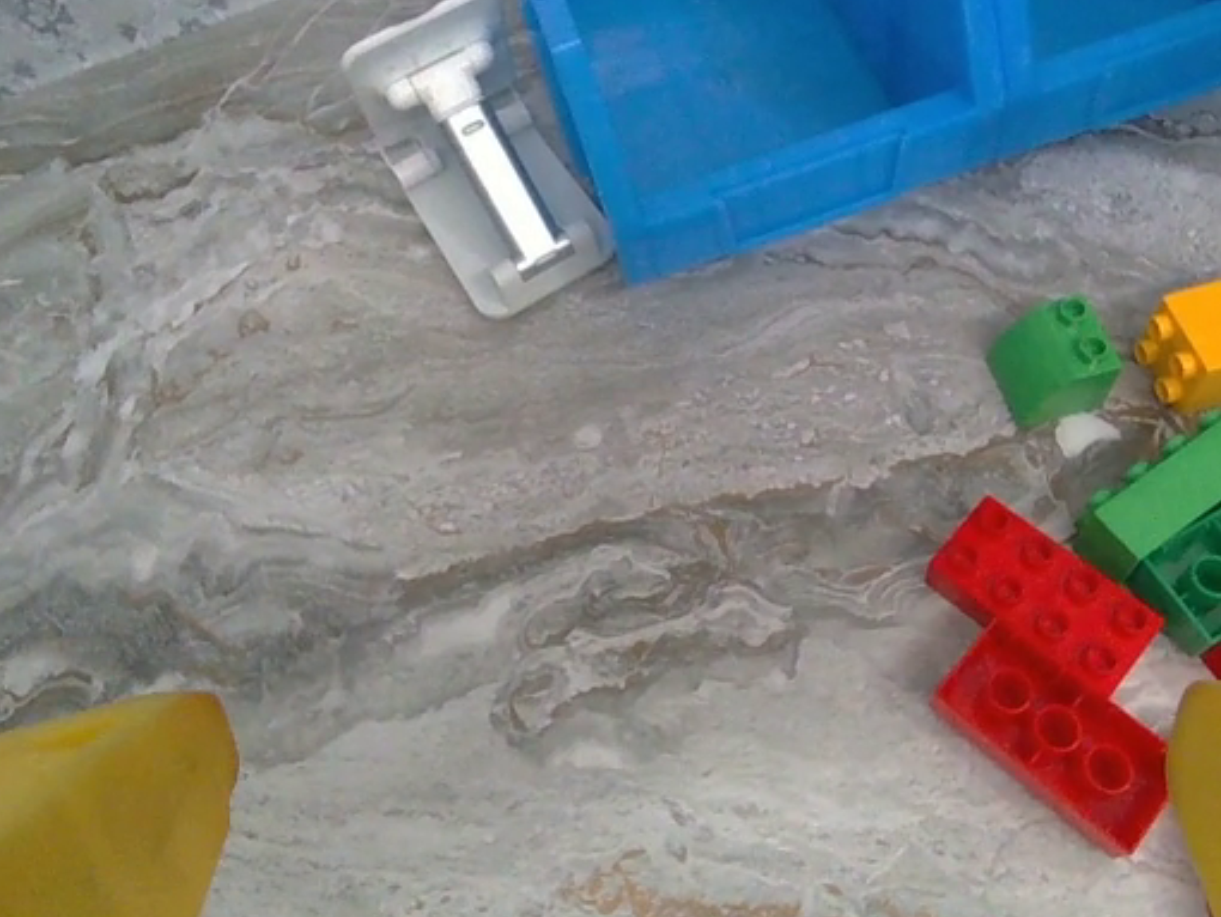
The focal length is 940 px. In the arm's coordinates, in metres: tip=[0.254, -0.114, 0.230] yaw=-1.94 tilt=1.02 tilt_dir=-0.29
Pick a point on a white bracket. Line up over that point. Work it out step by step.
White bracket: pixel (513, 221)
Where the gripper would land: (788, 902)
Gap right in the picture ≈ -0.093 m
Gap up in the picture ≈ 0.233 m
Picture right, in the arm's axes = (cos(yaw), sin(yaw)) = (cos(-1.94), sin(-1.94)) = (-0.361, -0.933)
Picture up, in the arm's axes = (-sin(yaw), cos(yaw)) = (0.933, -0.361)
Move = gap right × picture right + gap up × picture up = -0.093 × (-0.361, -0.933) + 0.233 × (0.933, -0.361) = (0.251, 0.003) m
Target = tip + move = (0.254, -0.114) + (0.251, 0.003) = (0.505, -0.111) m
Length of the move = √(0.251² + 0.003²) = 0.251 m
Lined up to begin with (within 0.02 m)? 0.251 ≥ 0.02, so no
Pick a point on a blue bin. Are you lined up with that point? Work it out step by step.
Blue bin: pixel (800, 17)
Where the gripper would land: (788, 902)
Gap right in the picture ≈ 0.027 m
Gap up in the picture ≈ 0.376 m
Picture right, in the arm's axes = (cos(yaw), sin(yaw)) = (cos(-1.94), sin(-1.94)) = (-0.361, -0.933)
Picture up, in the arm's axes = (-sin(yaw), cos(yaw)) = (0.933, -0.361)
Move = gap right × picture right + gap up × picture up = 0.027 × (-0.361, -0.933) + 0.376 × (0.933, -0.361) = (0.341, -0.161) m
Target = tip + move = (0.254, -0.114) + (0.341, -0.161) = (0.595, -0.275) m
Length of the move = √(0.341² + (-0.161)²) = 0.377 m
Lined up (within 0.02 m)? 0.377 ≥ 0.02, so no
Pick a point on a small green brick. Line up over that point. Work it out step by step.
Small green brick: pixel (1057, 365)
Where the gripper would land: (788, 902)
Gap right in the picture ≈ 0.100 m
Gap up in the picture ≈ 0.159 m
Picture right, in the arm's axes = (cos(yaw), sin(yaw)) = (cos(-1.94), sin(-1.94)) = (-0.361, -0.933)
Picture up, in the arm's axes = (-sin(yaw), cos(yaw)) = (0.933, -0.361)
Move = gap right × picture right + gap up × picture up = 0.100 × (-0.361, -0.933) + 0.159 × (0.933, -0.361) = (0.112, -0.151) m
Target = tip + move = (0.254, -0.114) + (0.112, -0.151) = (0.366, -0.265) m
Length of the move = √(0.112² + (-0.151)²) = 0.188 m
Lined up to begin with (within 0.02 m)? 0.188 ≥ 0.02, so no
